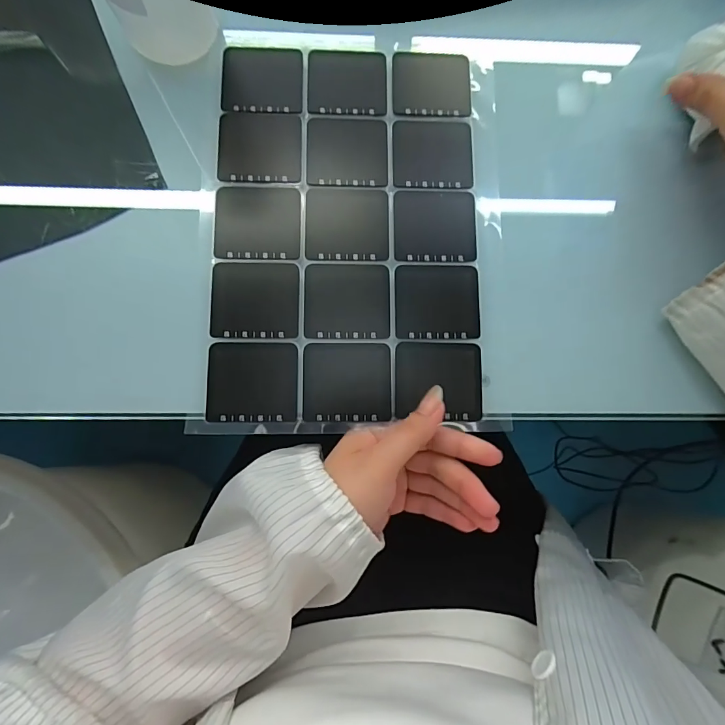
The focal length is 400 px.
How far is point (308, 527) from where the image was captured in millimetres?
208

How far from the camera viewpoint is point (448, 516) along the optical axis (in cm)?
25.9

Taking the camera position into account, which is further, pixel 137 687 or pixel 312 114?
pixel 312 114

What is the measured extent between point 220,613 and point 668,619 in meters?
0.650

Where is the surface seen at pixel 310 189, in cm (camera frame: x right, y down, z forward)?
(-3.6, -11.7, 27.4)

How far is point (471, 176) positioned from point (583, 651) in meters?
0.321

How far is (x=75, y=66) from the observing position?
45.6cm

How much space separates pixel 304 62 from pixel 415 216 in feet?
0.449

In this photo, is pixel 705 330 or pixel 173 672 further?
pixel 705 330

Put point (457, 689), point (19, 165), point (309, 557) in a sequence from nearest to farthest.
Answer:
point (309, 557)
point (457, 689)
point (19, 165)

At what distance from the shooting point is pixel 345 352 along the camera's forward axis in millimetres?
260

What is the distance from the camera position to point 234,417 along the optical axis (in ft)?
0.821

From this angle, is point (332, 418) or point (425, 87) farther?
point (425, 87)

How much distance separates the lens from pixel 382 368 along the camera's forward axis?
259 millimetres

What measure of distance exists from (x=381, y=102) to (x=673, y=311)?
0.240 metres

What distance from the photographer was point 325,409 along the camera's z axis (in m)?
0.254

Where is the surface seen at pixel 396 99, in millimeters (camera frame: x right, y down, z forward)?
(24, -185, 284)

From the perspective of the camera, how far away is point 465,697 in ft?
0.734

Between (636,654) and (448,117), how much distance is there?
37.7 centimetres

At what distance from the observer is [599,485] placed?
2.137ft

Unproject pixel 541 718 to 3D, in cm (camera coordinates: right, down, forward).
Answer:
(9.3, 18.5, 20.9)

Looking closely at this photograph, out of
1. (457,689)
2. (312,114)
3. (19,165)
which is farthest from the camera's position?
(19,165)

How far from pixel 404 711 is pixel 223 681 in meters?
0.100
